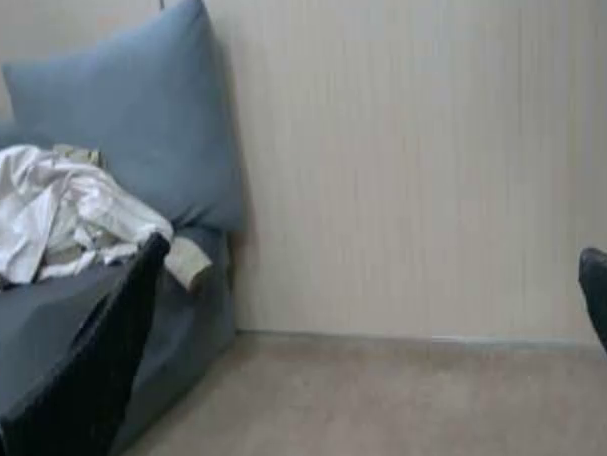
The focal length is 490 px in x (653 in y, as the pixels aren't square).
Query: At what distance from the camera does the spot at <304, 455> appear in cm?
Result: Estimated at 91.6 cm.
Query: How far away from the viewer does the spot at <533, 118> sit in cm?
Result: That's 98.8 cm.
Query: what is distance of the spot at <384, 62> to the camera
Give it in cm.
Result: It's about 109.6 cm away.
